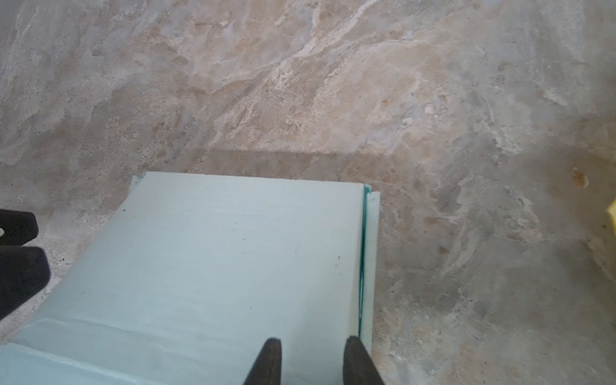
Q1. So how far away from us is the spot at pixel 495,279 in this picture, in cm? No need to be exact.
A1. It's 17 centimetres away.

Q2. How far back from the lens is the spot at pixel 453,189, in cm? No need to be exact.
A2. About 19 centimetres.

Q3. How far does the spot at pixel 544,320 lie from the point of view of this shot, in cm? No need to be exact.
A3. The depth is 16 centimetres.

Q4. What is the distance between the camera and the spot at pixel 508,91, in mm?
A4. The depth is 193 millimetres.

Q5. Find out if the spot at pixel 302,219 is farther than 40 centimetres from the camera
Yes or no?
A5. no

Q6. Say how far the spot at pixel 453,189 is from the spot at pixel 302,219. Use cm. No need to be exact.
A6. Just about 10 centimetres.

